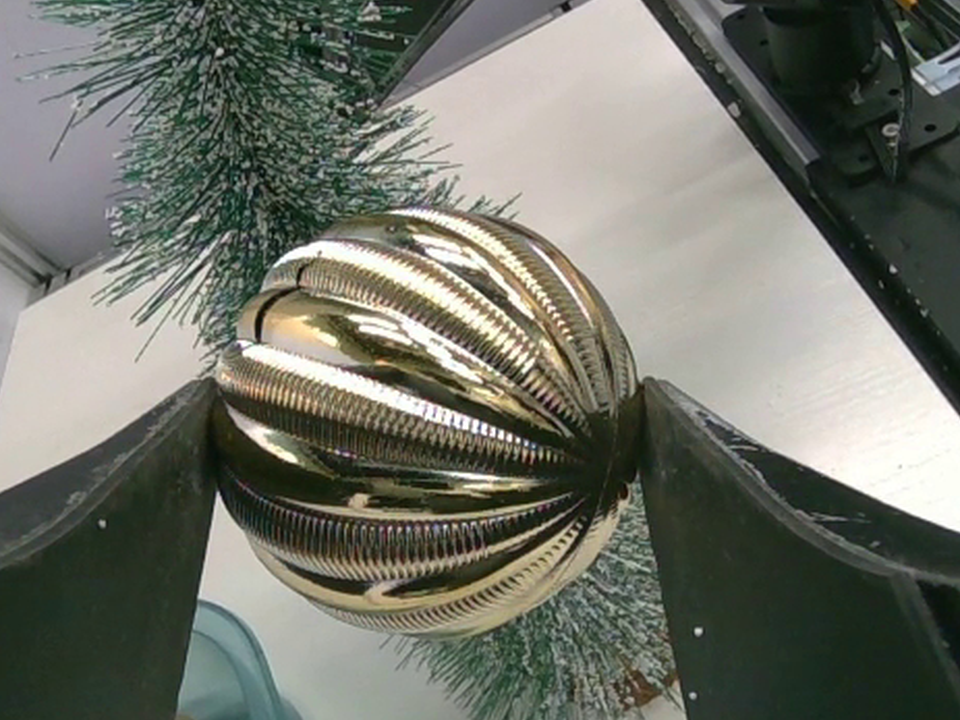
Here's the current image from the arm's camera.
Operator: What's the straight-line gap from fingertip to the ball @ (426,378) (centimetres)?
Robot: 2.6 cm
